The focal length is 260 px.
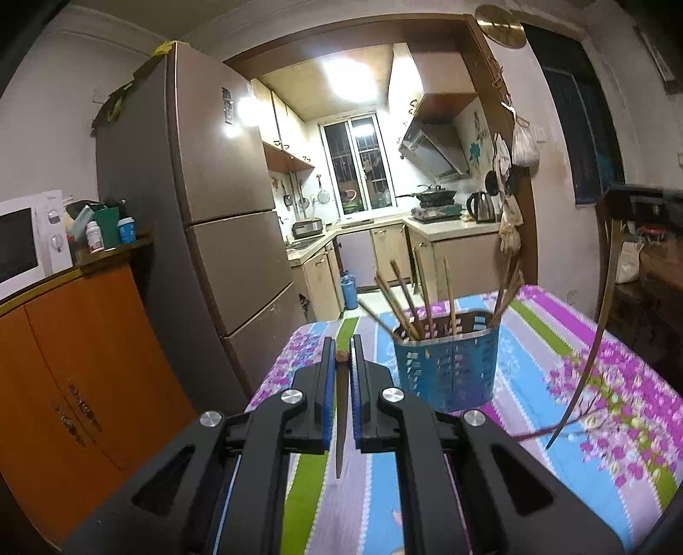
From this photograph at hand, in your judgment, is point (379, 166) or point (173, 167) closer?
point (173, 167)

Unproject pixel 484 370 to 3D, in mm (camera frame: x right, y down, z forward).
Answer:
(196, 121, 310)

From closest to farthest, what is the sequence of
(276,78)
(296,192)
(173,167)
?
(173,167) → (276,78) → (296,192)

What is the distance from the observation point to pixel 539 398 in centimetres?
28.8

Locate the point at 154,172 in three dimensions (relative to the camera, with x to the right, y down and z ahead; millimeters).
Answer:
(-594, -348, 615)

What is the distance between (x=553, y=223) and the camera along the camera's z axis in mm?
1079

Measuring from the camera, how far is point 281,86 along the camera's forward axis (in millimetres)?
1881

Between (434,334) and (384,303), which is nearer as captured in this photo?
(434,334)

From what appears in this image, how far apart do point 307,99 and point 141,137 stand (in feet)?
7.56

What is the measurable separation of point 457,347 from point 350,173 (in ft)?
11.06

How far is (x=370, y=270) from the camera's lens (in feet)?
10.03

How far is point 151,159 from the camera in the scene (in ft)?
1.98

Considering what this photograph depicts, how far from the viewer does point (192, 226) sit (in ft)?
2.10

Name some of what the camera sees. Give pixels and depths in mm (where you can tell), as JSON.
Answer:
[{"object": "brown chopstick", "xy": [339, 427]}, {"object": "blue perforated utensil holder", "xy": [446, 362], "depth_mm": 310}, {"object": "flowered tablecloth", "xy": [555, 341], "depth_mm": 393}]

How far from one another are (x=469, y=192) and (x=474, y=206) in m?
0.46

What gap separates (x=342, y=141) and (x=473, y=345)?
3.47m

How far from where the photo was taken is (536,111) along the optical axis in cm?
90.5

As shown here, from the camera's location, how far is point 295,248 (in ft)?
7.29
